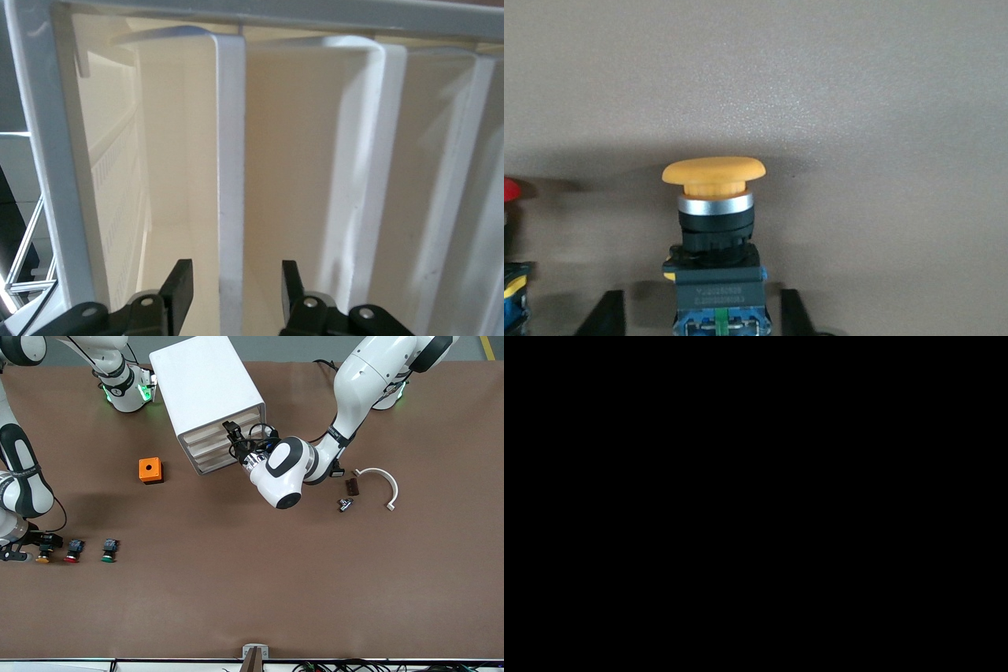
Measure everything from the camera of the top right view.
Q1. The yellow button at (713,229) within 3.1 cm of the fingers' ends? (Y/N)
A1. N

